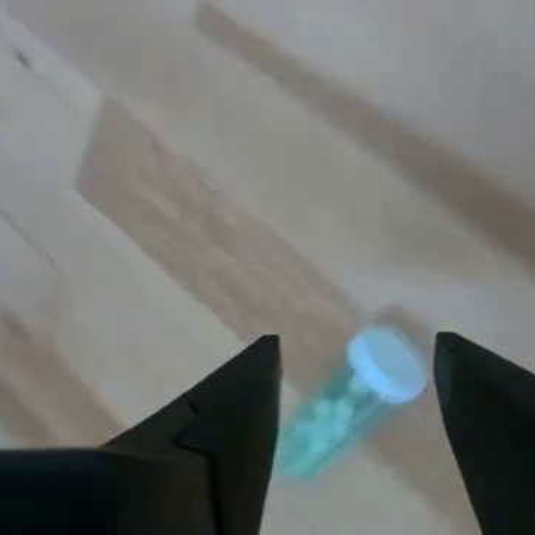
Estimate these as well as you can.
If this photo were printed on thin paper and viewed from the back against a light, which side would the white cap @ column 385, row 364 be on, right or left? left
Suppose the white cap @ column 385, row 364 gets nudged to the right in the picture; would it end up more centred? no
